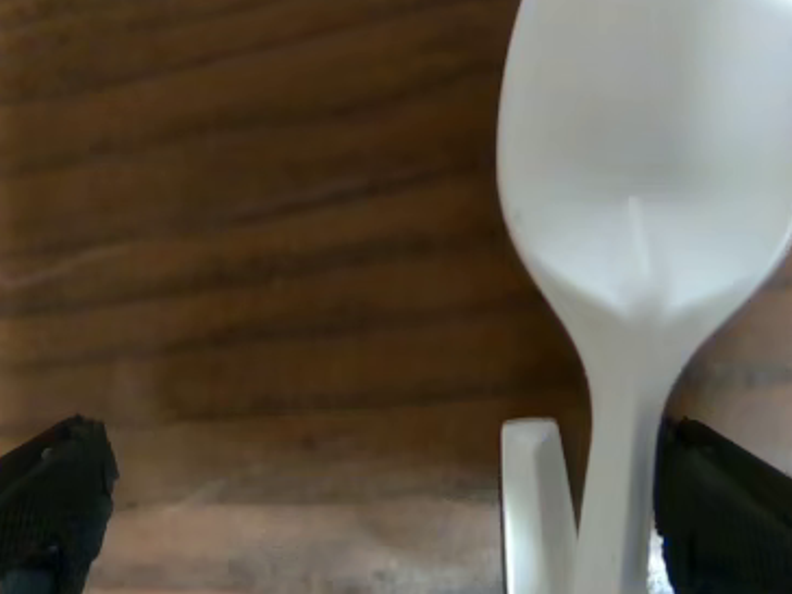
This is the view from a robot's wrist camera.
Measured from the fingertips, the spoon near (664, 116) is 5.9cm away.
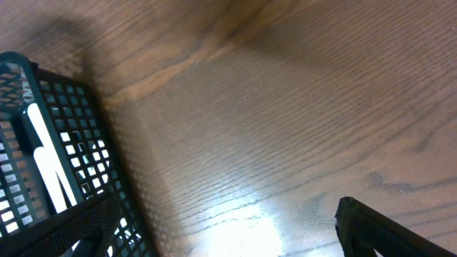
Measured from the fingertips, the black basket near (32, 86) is 20.0cm away.
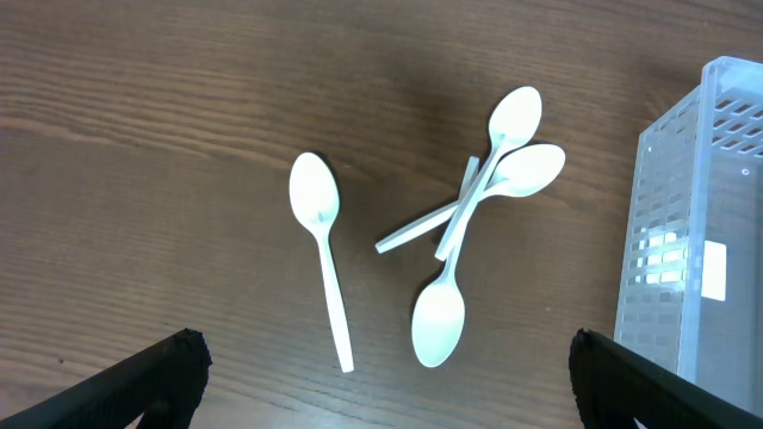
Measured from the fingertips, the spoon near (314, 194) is 22.0cm away.
